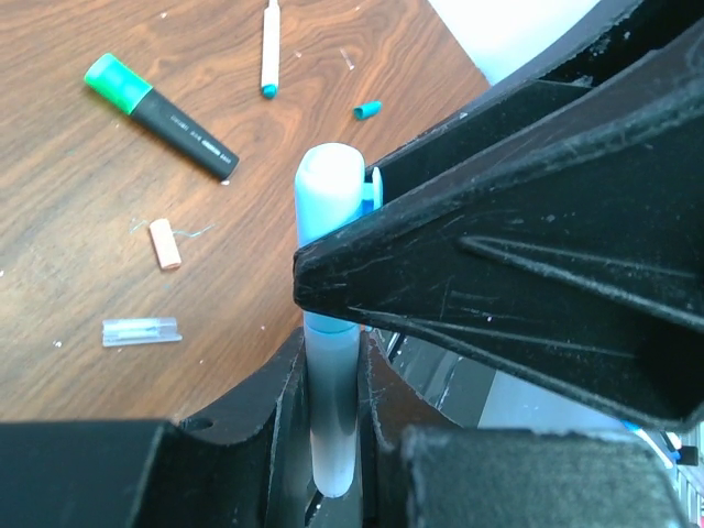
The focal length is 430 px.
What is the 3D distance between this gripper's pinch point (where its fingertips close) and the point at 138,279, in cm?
17.5

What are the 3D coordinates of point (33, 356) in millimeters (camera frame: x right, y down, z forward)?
(-172, 47, 224)

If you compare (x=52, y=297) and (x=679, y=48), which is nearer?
(x=679, y=48)

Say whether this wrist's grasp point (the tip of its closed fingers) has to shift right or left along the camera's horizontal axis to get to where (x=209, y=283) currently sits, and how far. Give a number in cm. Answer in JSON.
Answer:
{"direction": "left", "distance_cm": 9.4}

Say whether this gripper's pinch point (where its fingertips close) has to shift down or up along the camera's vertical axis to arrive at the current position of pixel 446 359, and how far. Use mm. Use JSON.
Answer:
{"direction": "down", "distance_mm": 62}

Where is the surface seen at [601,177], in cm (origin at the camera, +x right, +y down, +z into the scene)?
(3.8, -1.4, 6.7)

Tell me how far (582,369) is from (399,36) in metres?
0.52

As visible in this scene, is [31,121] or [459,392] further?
[459,392]

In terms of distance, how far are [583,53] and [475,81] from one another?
56.4 centimetres

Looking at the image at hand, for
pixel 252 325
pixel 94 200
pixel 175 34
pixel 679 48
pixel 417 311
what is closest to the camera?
pixel 679 48

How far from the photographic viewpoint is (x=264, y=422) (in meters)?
0.07

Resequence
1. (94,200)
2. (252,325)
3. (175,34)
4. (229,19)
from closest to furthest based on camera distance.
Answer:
(94,200) → (252,325) → (175,34) → (229,19)

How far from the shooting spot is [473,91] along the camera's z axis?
1.908 ft

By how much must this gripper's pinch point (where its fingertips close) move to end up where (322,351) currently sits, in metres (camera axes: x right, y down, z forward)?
(-0.001, -0.003, -0.039)

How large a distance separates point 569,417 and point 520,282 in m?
0.50

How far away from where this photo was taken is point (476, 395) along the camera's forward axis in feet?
1.36

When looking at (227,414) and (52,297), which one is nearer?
(227,414)

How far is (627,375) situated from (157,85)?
13.22 inches

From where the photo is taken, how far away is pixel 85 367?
0.775ft

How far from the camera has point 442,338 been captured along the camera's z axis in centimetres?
8.9

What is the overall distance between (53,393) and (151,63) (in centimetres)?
23.1

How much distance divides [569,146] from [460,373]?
1.212 ft

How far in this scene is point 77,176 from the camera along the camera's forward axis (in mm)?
260

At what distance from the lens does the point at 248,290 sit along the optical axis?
0.31 metres

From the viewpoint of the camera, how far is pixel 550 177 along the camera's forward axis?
0.226ft

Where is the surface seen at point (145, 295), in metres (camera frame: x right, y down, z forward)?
(-0.133, 0.017, 0.265)

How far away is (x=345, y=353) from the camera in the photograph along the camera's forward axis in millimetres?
110
